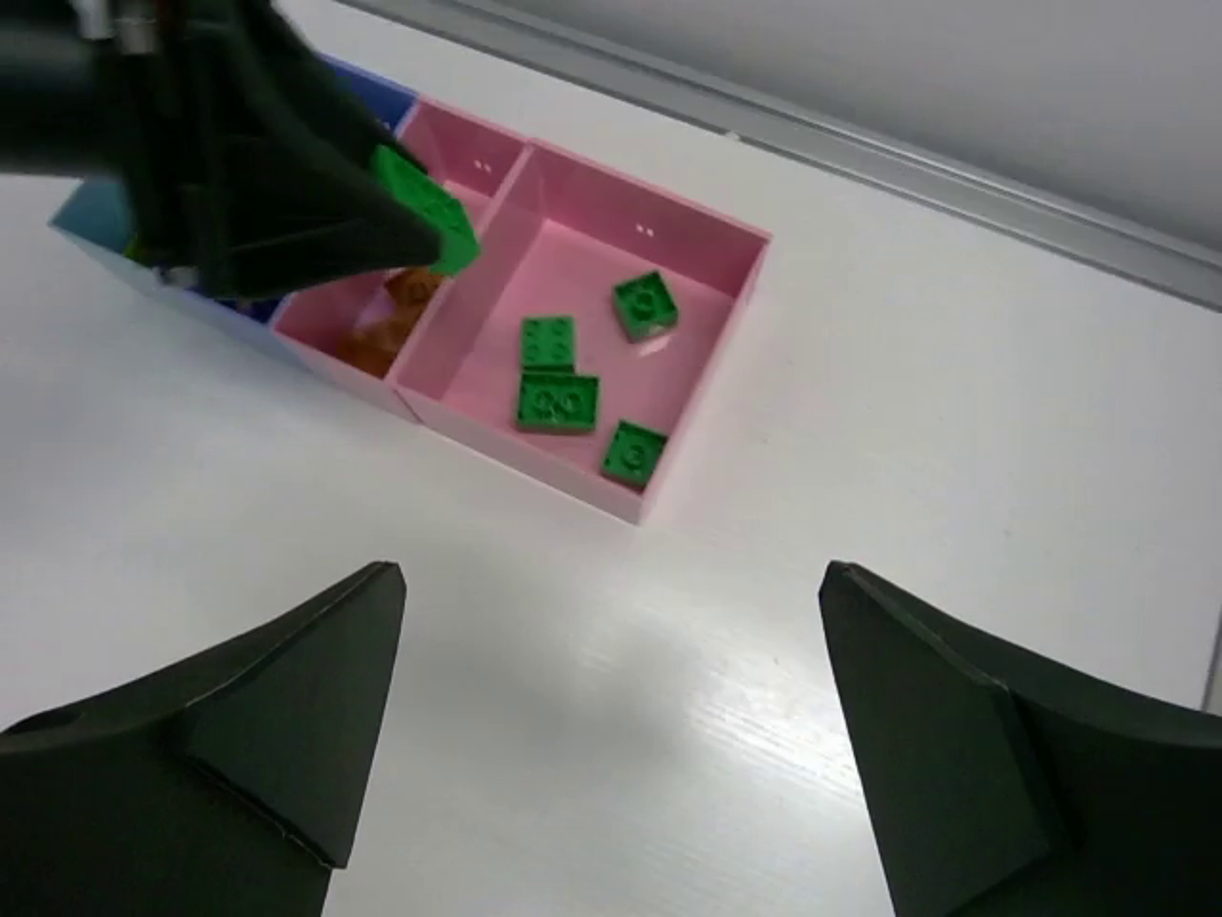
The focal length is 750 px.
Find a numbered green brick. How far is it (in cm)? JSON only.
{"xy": [558, 402], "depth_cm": 44.3}
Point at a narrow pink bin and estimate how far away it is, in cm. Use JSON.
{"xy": [575, 228], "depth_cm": 48.5}
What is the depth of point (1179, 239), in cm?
50.2
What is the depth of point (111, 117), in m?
0.202
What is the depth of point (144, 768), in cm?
6.7
